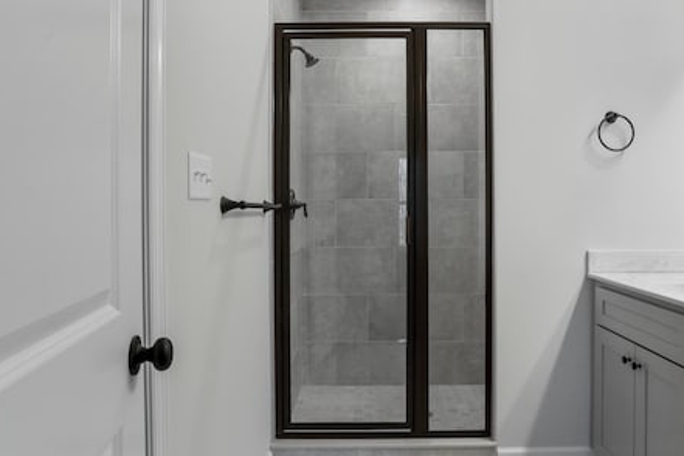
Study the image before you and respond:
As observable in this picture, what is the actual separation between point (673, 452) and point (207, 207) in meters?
1.71

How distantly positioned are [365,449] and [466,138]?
1522 mm

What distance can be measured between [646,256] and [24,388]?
2.39m

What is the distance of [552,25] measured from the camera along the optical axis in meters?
2.20

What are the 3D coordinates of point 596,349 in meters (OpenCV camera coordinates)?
(1.16, 0.55, 2.15)

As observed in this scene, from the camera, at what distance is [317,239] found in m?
2.43

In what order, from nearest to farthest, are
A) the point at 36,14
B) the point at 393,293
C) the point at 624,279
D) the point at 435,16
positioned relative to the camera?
the point at 36,14, the point at 624,279, the point at 393,293, the point at 435,16

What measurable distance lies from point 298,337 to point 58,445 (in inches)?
73.6

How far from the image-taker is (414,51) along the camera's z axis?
228 cm

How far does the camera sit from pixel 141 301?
0.91 m

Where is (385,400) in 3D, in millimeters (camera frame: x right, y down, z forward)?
(217, 838, 2377)

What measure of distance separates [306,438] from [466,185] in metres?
1.42

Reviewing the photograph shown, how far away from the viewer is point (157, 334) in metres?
0.96

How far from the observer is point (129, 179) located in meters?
0.82

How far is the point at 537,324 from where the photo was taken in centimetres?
221

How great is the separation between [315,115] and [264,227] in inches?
25.2

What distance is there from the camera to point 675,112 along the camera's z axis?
7.12 feet

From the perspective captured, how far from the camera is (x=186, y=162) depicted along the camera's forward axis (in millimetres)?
1209

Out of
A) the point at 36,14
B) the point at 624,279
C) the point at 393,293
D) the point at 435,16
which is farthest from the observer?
the point at 435,16

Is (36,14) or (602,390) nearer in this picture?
(36,14)

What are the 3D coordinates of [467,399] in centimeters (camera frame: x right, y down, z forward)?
(62, 84, 236)

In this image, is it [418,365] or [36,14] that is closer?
[36,14]

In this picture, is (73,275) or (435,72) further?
(435,72)
